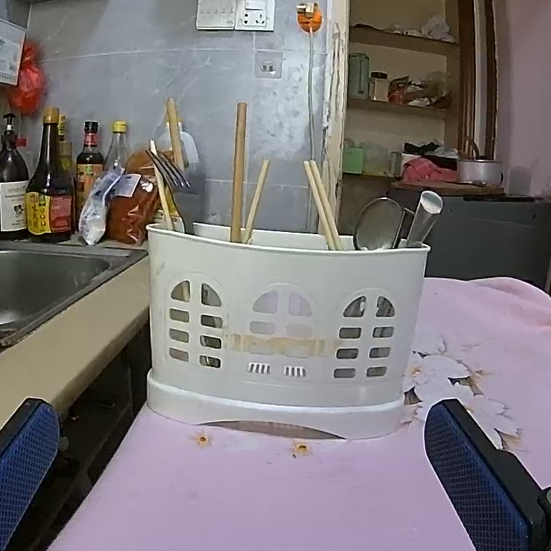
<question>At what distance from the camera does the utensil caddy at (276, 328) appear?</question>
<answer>Its depth is about 0.261 meters.</answer>
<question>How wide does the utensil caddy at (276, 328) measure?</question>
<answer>0.175 meters</answer>
